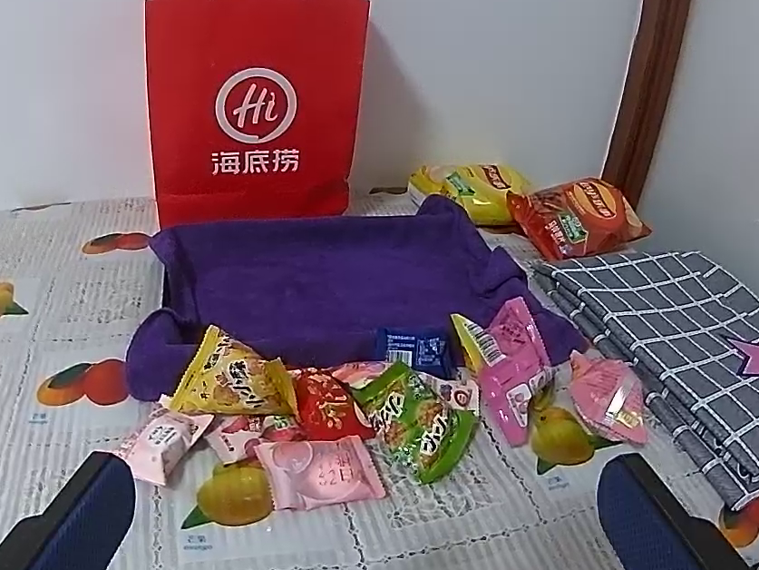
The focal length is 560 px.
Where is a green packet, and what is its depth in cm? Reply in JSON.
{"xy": [424, 436], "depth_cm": 37.1}
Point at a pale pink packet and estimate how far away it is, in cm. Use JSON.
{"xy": [309, 476], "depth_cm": 34.3}
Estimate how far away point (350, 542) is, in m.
0.319
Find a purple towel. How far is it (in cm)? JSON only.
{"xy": [304, 292], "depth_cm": 53.2}
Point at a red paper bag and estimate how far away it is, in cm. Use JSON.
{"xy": [253, 71], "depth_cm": 52.1}
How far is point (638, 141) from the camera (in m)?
0.792
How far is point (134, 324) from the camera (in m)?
0.469
